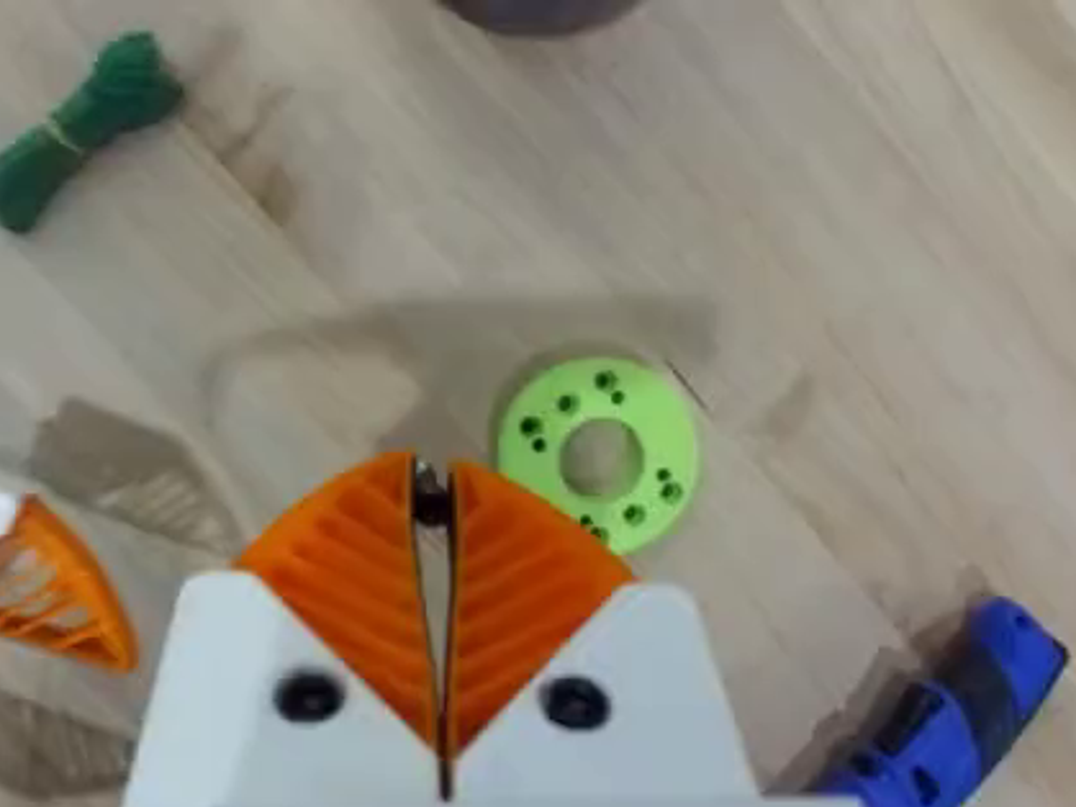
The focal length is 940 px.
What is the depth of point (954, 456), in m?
0.436
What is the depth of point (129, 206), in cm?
40.9
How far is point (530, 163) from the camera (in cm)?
41.2
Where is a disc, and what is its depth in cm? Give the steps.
Position in the image: (597, 456)
Opposite edges: (528, 385), (689, 499)
Span in the image = sqrt((689 - 528)**2 + (499 - 385)**2) = 197 px
Physical span ~ 8.8 cm
Depth = focal length * physical span / span in the image = 940 * 8.8 / 197 = 42.0 cm
